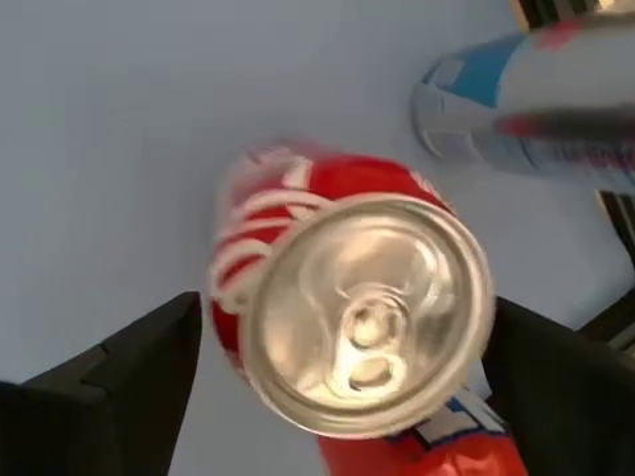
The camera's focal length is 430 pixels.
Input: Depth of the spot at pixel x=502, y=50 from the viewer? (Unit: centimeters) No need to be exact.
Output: 15 cm
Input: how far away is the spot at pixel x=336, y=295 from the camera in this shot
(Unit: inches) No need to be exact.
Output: 3 in
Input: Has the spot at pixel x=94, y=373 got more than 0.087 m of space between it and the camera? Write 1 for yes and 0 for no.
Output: 0
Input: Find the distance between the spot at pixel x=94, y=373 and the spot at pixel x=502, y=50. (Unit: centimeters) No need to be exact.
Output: 16 cm
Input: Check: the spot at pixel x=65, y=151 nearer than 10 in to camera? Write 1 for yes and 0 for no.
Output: 1
